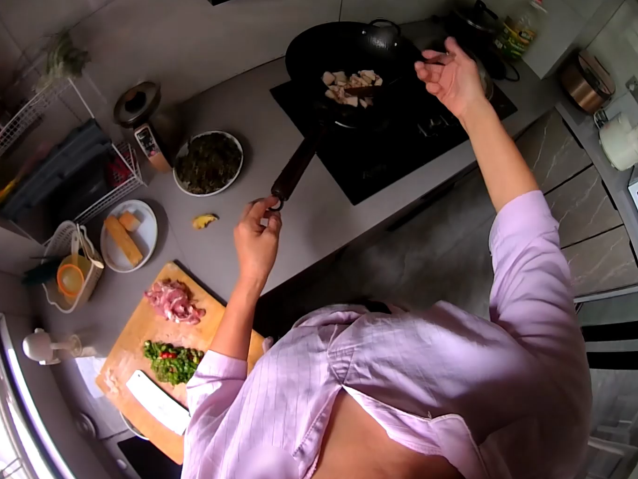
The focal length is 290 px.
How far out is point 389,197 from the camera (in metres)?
0.651

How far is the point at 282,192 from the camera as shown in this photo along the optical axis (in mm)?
453

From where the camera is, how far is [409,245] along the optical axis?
4.582ft

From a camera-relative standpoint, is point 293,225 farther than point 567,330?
Yes

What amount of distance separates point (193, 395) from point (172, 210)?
436 millimetres

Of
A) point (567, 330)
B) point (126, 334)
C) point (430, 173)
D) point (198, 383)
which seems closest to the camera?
point (567, 330)

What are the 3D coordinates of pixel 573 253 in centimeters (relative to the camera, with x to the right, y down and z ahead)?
(136.2, 8.7, 109.0)

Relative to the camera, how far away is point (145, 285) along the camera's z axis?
1.925 feet

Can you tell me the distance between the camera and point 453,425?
14.2 cm

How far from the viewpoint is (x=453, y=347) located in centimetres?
23.2

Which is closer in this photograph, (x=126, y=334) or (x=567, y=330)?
(x=567, y=330)

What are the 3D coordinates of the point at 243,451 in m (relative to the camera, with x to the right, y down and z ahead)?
(-0.066, 0.181, 0.192)

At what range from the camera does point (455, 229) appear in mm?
1591

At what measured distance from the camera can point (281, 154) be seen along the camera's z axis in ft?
2.163

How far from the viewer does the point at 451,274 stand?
4.826ft

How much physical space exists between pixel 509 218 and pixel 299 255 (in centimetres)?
40.8

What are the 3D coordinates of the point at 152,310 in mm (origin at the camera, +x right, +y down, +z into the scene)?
(-363, 156, 539)

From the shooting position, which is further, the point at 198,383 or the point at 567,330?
the point at 198,383

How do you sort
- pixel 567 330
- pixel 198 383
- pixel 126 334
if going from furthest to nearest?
pixel 126 334
pixel 198 383
pixel 567 330

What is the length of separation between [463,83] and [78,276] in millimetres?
816

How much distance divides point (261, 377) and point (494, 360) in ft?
0.742

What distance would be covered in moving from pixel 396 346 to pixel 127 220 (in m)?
0.620

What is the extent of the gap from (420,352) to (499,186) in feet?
0.777
